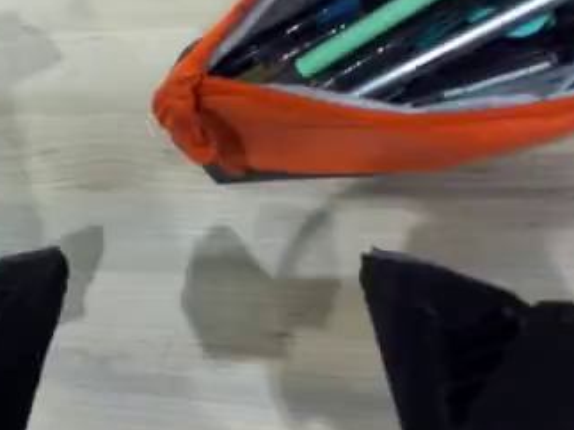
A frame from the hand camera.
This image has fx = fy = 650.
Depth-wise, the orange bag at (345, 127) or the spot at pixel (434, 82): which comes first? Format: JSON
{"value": "orange bag at (345, 127)"}

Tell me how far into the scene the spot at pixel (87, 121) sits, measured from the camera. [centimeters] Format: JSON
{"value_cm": 36.3}

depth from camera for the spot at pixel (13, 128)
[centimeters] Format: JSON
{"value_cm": 37.0}

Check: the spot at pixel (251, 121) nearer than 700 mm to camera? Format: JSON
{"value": true}

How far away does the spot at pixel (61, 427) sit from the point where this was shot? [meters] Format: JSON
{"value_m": 0.365}

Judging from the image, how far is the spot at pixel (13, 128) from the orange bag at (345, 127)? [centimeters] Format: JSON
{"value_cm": 21.6}

